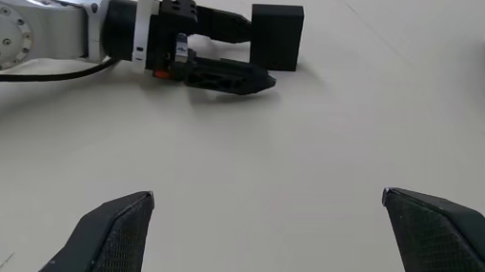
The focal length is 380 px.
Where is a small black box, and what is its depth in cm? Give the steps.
Pixel: (277, 25)
Edge pixels: (274, 70), (278, 4)
Size in the image = sqrt((278 - 274)^2 + (70 - 4)^2) = 66 px
Real size: about 5.5 cm
Depth = focal length * real size / size in the image = 380 * 5.5 / 66 = 31.7 cm
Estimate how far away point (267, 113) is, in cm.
31.0
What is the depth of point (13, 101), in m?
0.319
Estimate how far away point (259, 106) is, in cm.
31.6
